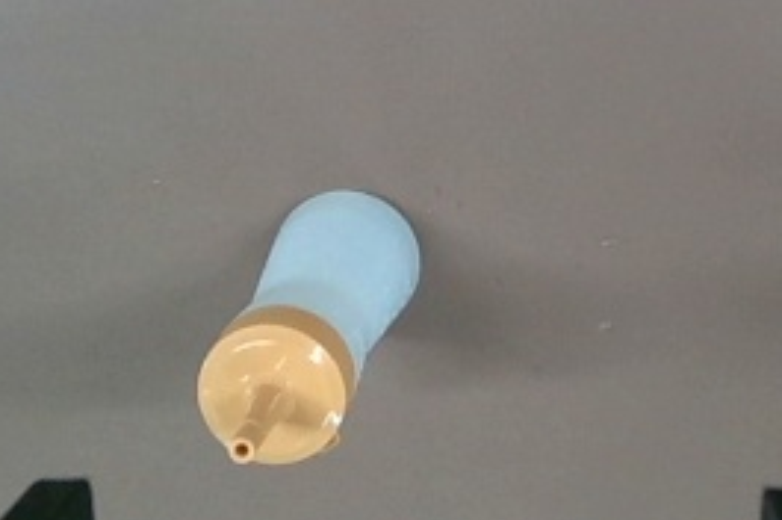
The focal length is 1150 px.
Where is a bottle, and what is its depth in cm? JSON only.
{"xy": [278, 379], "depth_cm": 39.5}
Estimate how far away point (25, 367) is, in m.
0.572
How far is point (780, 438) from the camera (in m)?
0.566
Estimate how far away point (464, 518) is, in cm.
57.9
